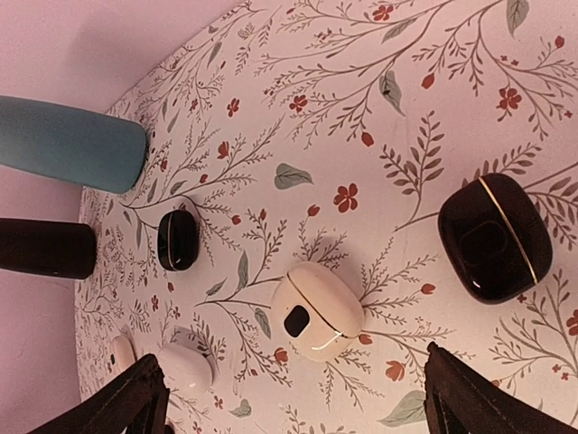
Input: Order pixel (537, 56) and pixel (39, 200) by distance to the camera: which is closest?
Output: pixel (537, 56)
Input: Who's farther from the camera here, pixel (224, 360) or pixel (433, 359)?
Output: pixel (224, 360)
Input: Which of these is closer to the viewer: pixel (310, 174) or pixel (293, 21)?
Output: pixel (310, 174)
